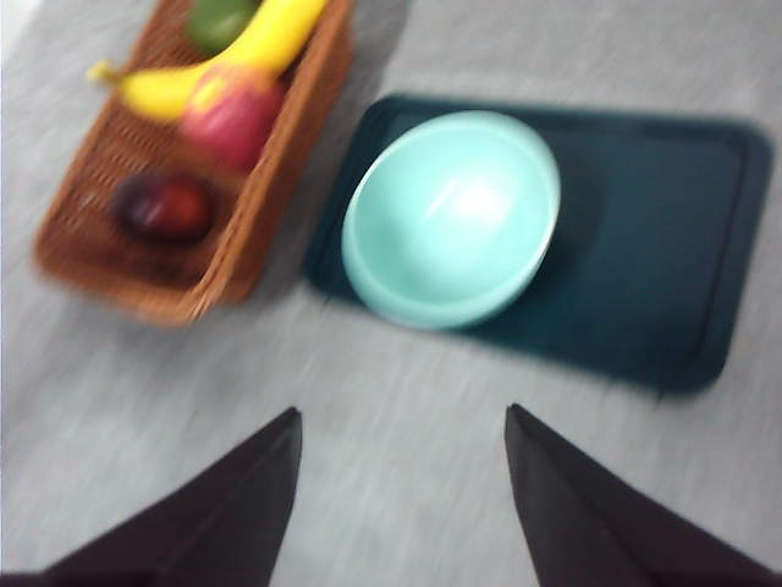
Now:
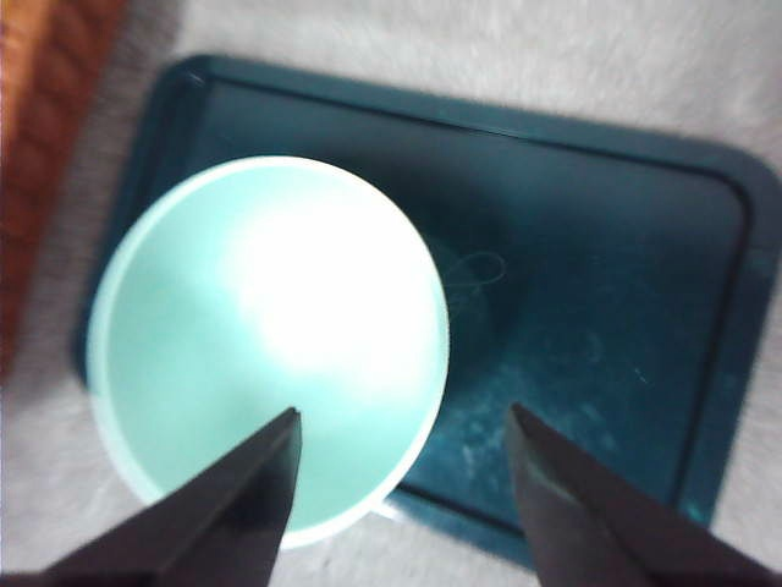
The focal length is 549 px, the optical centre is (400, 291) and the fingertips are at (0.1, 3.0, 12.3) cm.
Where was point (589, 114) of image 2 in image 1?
[644, 110]
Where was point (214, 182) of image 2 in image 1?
[414, 139]
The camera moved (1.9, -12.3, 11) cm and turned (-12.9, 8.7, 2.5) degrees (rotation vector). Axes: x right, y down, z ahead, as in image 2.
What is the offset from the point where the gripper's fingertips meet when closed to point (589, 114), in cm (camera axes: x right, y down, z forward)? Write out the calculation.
Same point in image 1: (644, 110)
Lens distortion: small
Corrected for the turn = (644, 110) rotated by (12.9, -8.7, -2.5) degrees = (559, -35)
Disparity in y = -35 − 114 = -149 px
Pixels from centre = -35 − 291 = -326 px
Depth = (focal length × move down − pixels from centre × move ahead) ÷ disparity = (549 × (-12.3) − (-326) × 11) ÷ (-149) = (-6752.7 − (-3586)) ÷ (-149) = -3166.7 ÷ (-149) = 21.3 cm
Right of the camera = (x − centre x) × depth ÷ focal length = (589 − 400) × 21.3 ÷ 549 = 7.3 cm
Down from the camera = (y − centre y) × depth ÷ focal length = (114 − 291) × 21.3 ÷ 549 = -6.9 cm
From the fingertips = (right, down, depth) − fingertips = (7.3, -6.9, 21.3) − (0.1, 3.0, 12.3) = (7.2, -9.9, 9.0) cm
If I closed now, would that point be between the fingertips? no
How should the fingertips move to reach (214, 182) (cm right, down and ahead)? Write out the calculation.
Same point in image 1: (414, 139)
Lens distortion: small
Corrected for the turn = (414, 139) rotated by (12.9, -8.7, -2.5) degrees = (317, -6)
Disparity in y = -6 − 182 = -188 px
Pixels from centre = -6 − 291 = -297 px
Depth = (focal length × move down − pixels from centre × move ahead) ÷ disparity = (549 × (-12.3) − (-297) × 11) ÷ (-188) = (-6752.7 − (-3267)) ÷ (-188) = -3485.7 ÷ (-188) = 18.5 cm
Right of the camera = (x − centre x) × depth ÷ focal length = (214 − 400) × 18.5 ÷ 549 = -6.3 cm
Down from the camera = (y − centre y) × depth ÷ focal length = (182 − 291) × 18.5 ÷ 549 = -3.7 cm
From the fingertips = (right, down, depth) − fingertips = (-6.3, -3.7, 18.5) − (0.1, 3.0, 12.3) = (-6.4, -6.7, 6.2) cm
If I closed now, would that point be between the fingertips? no
